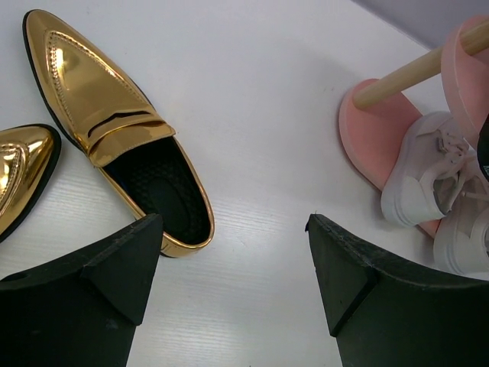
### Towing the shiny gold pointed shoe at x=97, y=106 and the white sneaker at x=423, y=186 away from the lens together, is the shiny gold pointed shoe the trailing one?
yes

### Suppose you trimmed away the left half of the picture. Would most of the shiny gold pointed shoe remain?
no

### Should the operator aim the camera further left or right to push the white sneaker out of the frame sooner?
left

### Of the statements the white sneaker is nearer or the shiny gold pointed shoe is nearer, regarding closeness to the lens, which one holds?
the shiny gold pointed shoe is nearer

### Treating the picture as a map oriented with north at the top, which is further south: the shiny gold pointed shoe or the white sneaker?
the white sneaker

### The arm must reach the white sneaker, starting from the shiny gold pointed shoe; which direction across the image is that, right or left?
right

